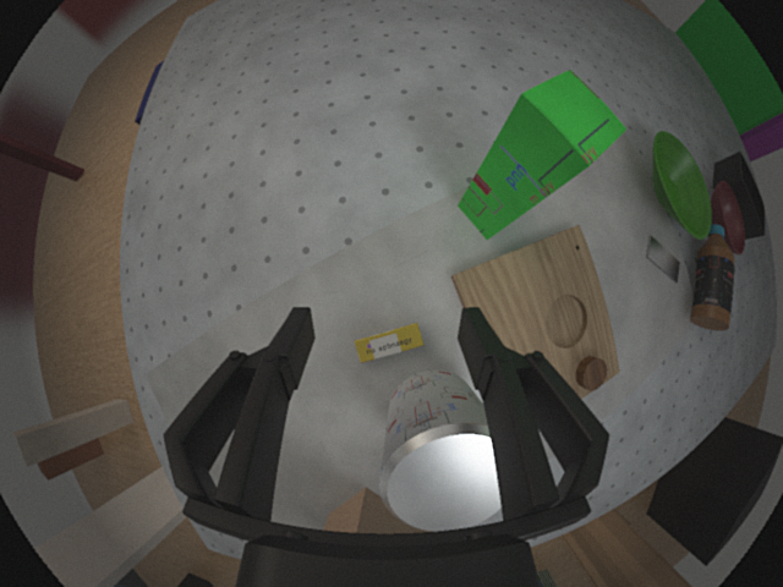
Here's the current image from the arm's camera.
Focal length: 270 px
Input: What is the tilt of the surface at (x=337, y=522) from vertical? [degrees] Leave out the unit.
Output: 0
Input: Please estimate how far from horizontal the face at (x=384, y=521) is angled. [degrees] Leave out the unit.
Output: 90
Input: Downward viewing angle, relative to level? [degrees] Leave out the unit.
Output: 87
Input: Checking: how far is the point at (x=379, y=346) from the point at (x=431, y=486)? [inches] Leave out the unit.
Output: 4.7
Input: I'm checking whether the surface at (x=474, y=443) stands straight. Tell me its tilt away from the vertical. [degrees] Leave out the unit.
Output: 90
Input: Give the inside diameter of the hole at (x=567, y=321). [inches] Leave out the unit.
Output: 1.9
